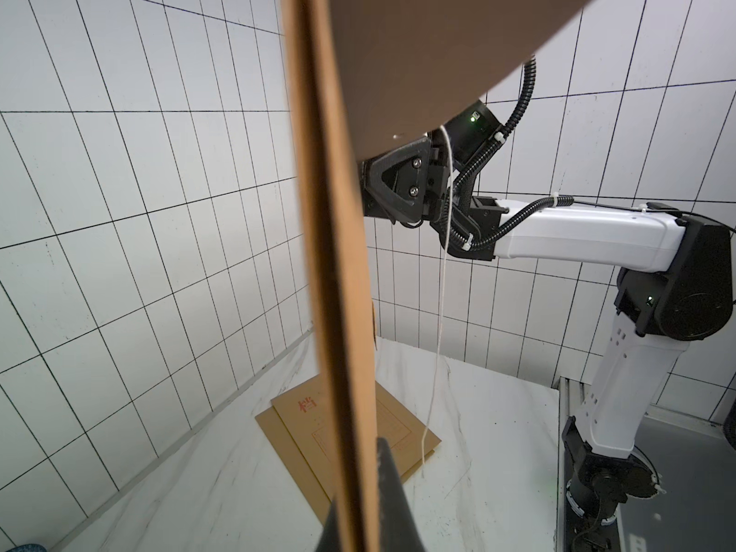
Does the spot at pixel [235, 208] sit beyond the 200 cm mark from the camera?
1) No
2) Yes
1
